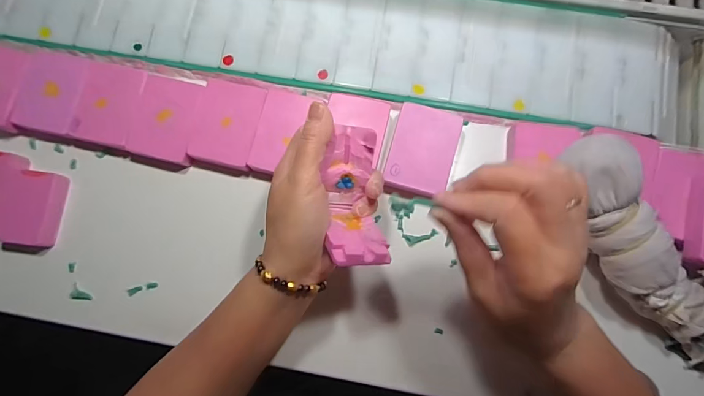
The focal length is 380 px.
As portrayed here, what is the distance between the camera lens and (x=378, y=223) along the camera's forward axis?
1.168 feet

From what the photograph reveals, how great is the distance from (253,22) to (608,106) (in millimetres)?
355

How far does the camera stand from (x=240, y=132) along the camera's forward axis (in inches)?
14.02

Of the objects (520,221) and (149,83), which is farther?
(149,83)

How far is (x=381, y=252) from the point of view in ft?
0.87

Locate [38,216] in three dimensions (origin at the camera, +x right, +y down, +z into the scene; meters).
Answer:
(-0.284, 0.017, 0.350)

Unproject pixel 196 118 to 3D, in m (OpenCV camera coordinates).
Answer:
(-0.145, -0.075, 0.360)

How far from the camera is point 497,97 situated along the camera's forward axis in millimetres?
368

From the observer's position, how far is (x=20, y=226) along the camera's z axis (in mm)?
353

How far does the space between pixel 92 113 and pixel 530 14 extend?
1.420 feet

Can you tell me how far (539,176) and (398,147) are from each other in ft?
0.55

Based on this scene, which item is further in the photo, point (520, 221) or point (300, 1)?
point (300, 1)

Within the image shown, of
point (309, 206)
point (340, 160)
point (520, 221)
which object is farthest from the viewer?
point (340, 160)

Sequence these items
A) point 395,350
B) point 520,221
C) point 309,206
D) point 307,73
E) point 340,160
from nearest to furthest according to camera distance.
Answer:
point 520,221 → point 309,206 → point 340,160 → point 395,350 → point 307,73

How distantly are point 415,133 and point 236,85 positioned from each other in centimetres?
17.7

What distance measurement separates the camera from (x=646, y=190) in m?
0.34

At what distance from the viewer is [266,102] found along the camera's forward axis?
1.191ft

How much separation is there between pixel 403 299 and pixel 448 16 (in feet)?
0.91

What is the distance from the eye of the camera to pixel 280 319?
0.930 feet

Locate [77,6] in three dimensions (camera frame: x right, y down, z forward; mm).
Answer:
(-285, -199, 402)

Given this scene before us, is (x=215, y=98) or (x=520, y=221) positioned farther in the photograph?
(x=215, y=98)

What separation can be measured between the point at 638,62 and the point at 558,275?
29.9 centimetres

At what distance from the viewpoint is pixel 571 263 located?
0.651 feet
